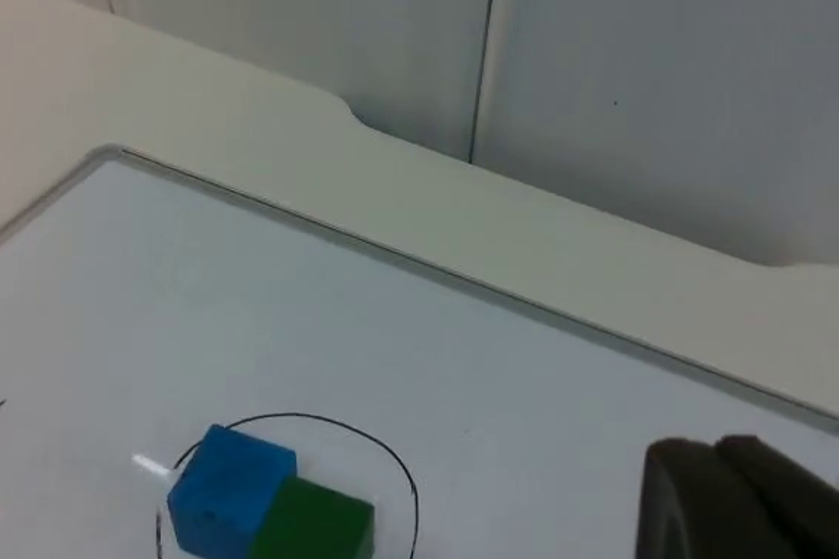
Question: In normalised coordinates running from -1 at the right edge to +1 at the left edge, is the blue cube at <221, 497>'s horizontal coordinate positive or negative?
Answer: Positive.

Question: To look directly at the blue cube at <221, 497>, should a person facing the camera head-on turn right or left?
Answer: Right.

